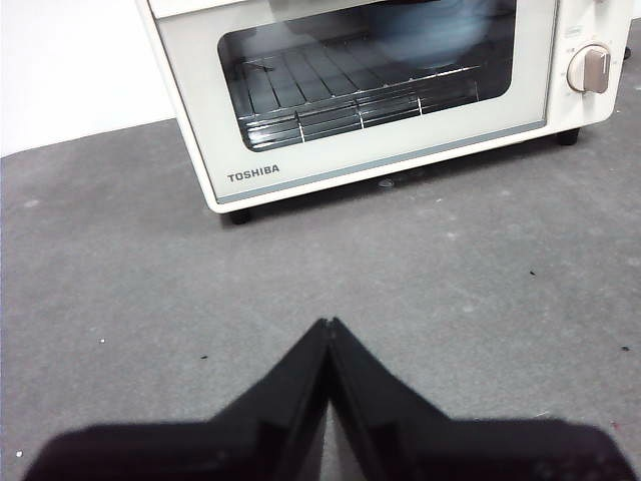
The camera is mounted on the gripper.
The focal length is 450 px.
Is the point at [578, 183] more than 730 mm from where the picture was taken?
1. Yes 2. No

2

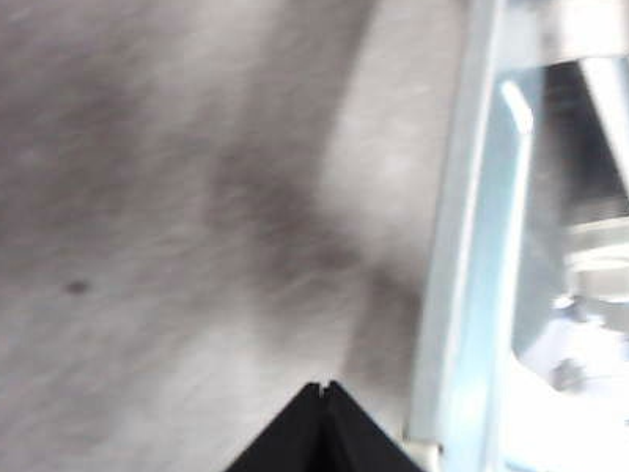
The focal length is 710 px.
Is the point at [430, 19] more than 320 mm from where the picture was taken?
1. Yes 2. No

2

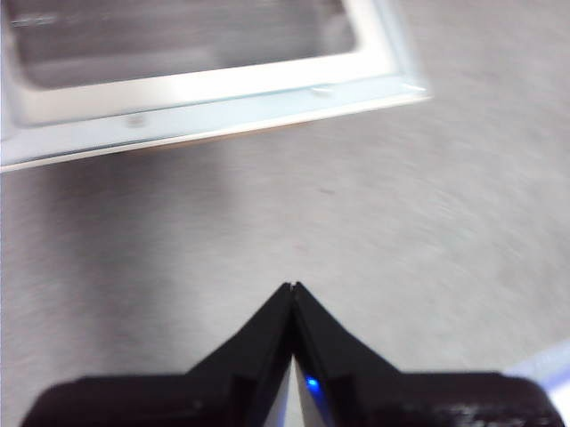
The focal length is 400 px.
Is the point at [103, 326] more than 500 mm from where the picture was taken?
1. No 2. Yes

1

